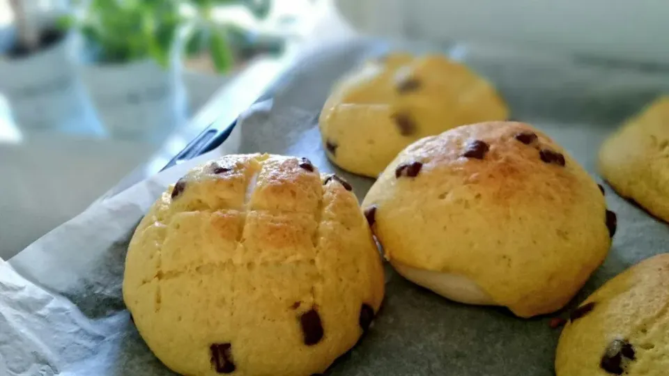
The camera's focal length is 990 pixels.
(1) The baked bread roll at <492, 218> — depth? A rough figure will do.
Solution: The baked bread roll at <492, 218> sits 37 cm from the camera.
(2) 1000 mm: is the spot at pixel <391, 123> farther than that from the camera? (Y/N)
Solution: N
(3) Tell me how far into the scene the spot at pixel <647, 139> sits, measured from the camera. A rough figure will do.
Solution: Along the camera's viewing axis, the spot at pixel <647, 139> is 43 cm out.
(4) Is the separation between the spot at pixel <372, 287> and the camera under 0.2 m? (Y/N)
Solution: N
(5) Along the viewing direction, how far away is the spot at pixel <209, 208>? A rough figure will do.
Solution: Along the camera's viewing axis, the spot at pixel <209, 208> is 36 cm out.
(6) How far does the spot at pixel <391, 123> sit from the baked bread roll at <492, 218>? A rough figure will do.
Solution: In the real scene, the baked bread roll at <492, 218> and the spot at pixel <391, 123> are separated by 9 cm, point to point.
